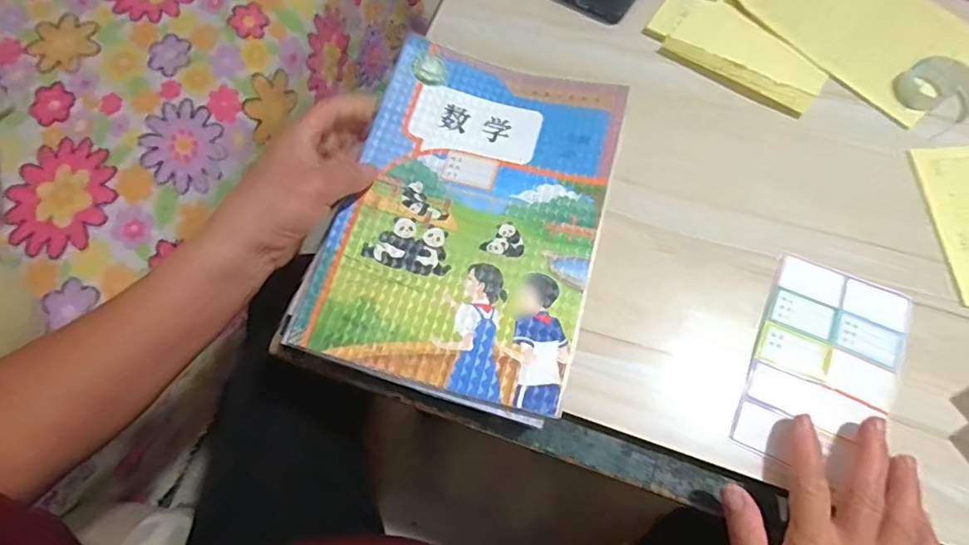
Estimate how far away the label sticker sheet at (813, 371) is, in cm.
35.1
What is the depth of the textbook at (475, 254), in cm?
37.3
